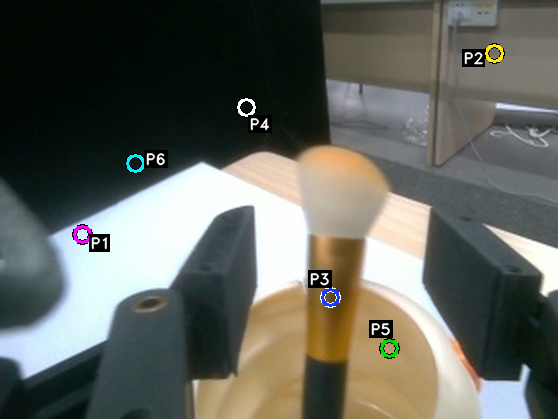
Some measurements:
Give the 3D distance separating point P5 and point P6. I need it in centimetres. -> 74.6
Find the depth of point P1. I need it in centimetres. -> 41.2
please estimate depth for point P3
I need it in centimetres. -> 13.6
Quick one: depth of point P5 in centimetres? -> 16.3
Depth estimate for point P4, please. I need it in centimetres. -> 105.5
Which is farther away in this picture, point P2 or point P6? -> point P2
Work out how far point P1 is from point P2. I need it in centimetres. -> 141.8
